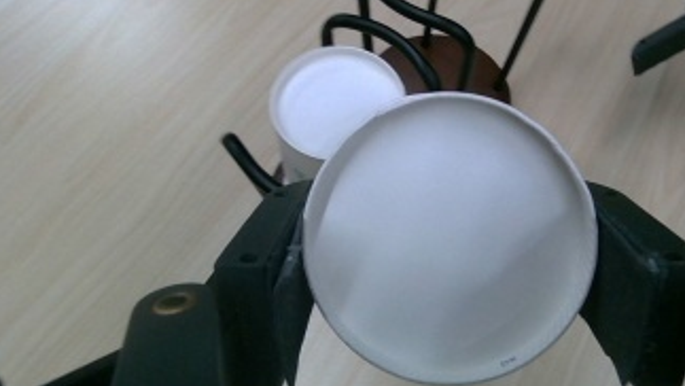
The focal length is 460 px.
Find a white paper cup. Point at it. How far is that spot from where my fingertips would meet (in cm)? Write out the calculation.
Where the fingertips would meet: pixel (436, 215), depth ≈ 11.4 cm
White paper cup: pixel (338, 83), depth ≈ 18.7 cm
Ahead = object depth - fingertip depth = 18.7 - 11.4 = 7.3 cm
Right of the fingertips ≈ -3.3 cm
Down from the fingertips ≈ -4.8 cm
Distance = √(ahead² + right² + down²) = √(7.3² + (-3.3)² + (-4.8)²) = 9.3 cm
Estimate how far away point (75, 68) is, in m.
0.340
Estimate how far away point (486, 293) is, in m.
0.086
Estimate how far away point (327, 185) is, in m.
0.084
